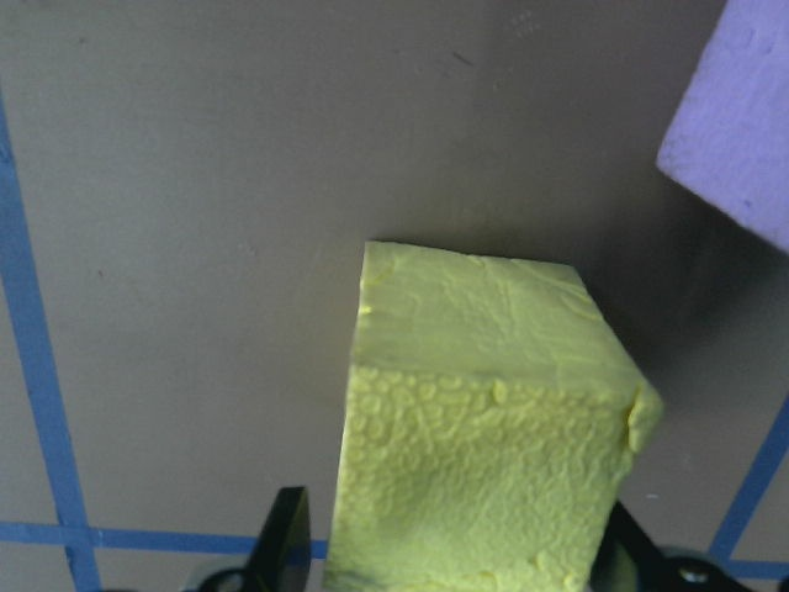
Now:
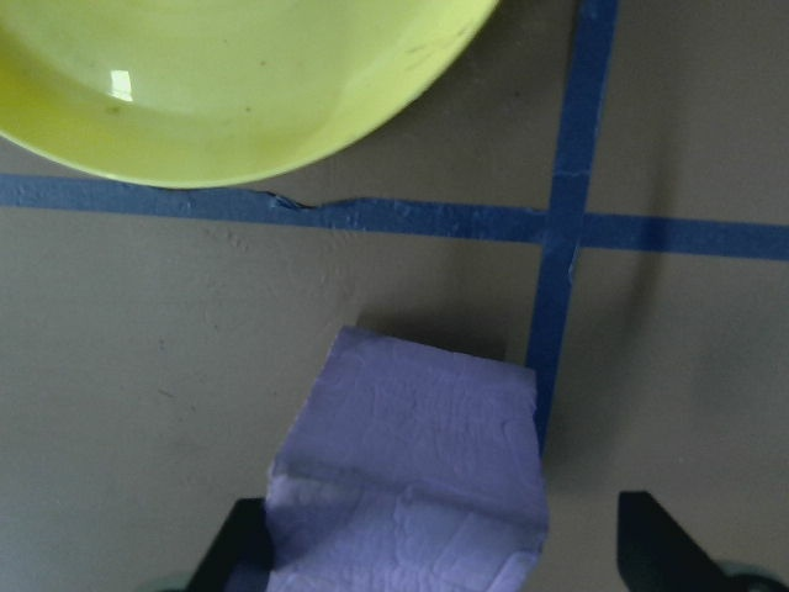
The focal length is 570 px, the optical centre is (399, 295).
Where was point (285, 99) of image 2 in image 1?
out of view
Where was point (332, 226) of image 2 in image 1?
out of view
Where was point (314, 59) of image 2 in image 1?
out of view
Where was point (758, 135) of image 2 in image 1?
out of view
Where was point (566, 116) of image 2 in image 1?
out of view
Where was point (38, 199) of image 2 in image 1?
out of view
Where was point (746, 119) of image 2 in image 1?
out of view
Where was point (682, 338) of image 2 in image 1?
out of view
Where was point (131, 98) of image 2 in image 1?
out of view
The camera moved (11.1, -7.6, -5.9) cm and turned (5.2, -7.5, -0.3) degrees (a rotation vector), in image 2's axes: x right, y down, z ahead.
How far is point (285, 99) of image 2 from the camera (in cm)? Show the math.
Same point in image 1: out of view, so can't triangulate
Estimated depth ≈ 15.0 cm
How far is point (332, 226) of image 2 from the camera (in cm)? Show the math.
Same point in image 1: out of view, so can't triangulate
Estimated depth ≈ 16.5 cm
